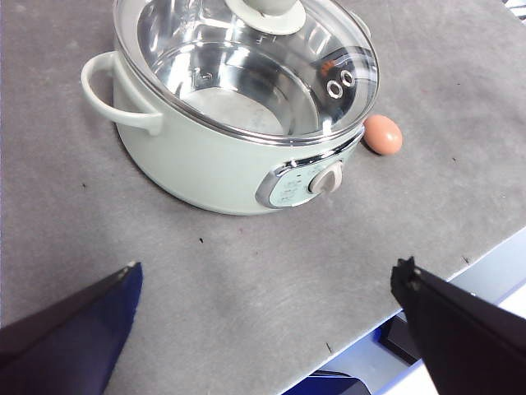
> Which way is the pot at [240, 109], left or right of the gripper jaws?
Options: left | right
left
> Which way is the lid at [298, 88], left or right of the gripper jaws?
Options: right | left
right
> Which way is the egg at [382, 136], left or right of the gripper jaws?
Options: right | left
right
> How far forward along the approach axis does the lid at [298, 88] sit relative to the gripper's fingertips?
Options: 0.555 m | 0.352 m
0.352 m
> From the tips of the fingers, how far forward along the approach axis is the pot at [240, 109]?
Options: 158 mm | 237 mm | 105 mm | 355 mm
355 mm
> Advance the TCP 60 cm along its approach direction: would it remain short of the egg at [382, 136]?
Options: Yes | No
No
